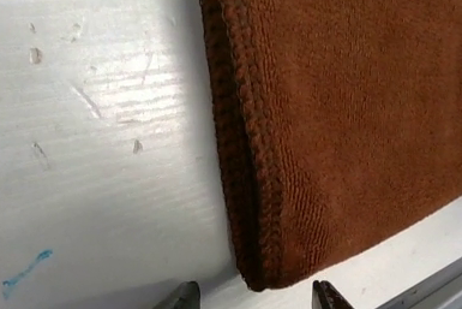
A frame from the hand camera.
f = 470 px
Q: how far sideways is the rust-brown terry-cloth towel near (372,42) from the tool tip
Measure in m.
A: Right 0.037 metres
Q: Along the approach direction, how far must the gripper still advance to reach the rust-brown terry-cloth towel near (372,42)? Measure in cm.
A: About 5.7 centimetres
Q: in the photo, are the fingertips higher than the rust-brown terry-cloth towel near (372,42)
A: No
